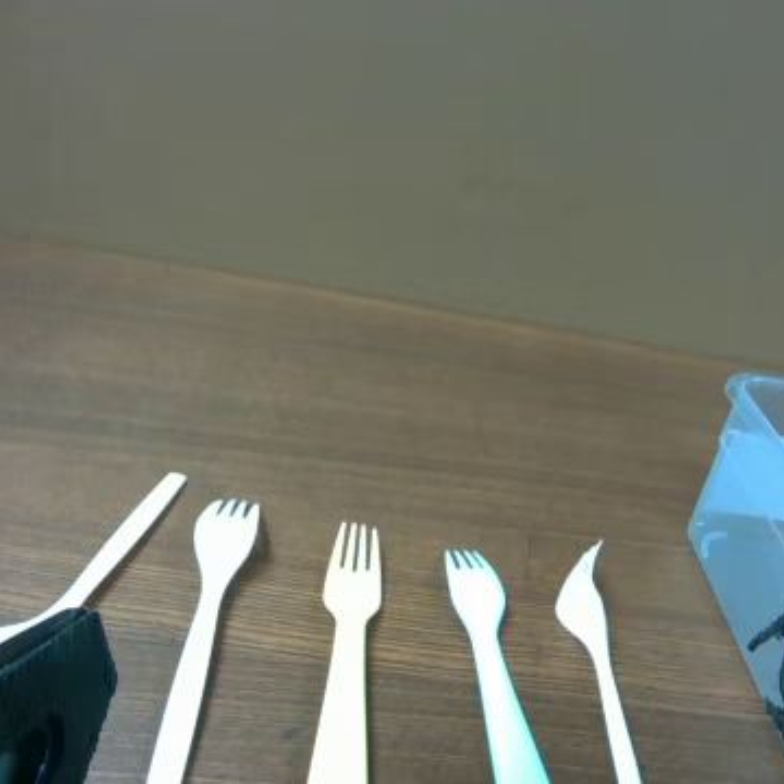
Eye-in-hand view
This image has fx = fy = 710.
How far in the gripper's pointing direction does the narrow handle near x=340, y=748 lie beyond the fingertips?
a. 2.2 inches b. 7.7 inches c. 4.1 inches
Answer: c. 4.1 inches
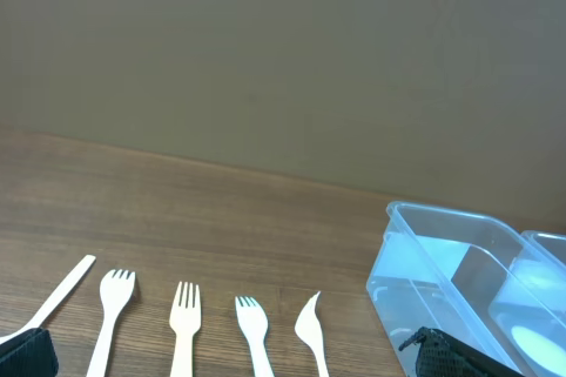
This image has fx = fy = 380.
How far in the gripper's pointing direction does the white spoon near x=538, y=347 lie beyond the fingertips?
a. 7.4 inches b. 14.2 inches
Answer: a. 7.4 inches
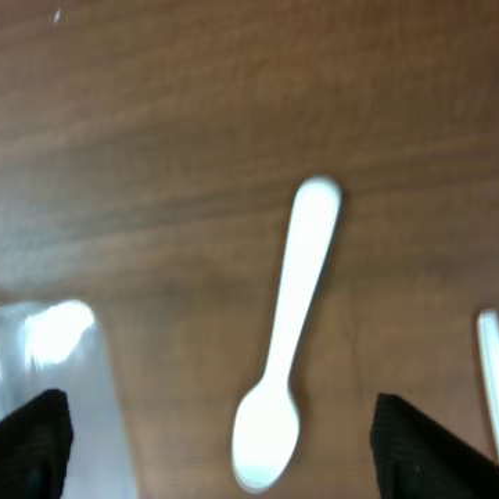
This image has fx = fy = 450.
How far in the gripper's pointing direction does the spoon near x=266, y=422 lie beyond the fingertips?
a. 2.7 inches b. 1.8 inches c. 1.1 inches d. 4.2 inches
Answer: d. 4.2 inches
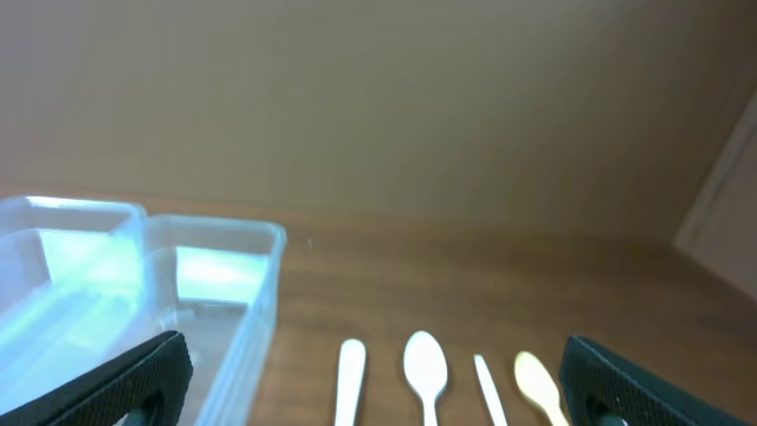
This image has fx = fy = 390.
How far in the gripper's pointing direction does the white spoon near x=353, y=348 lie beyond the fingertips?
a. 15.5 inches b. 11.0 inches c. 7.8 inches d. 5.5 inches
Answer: c. 7.8 inches
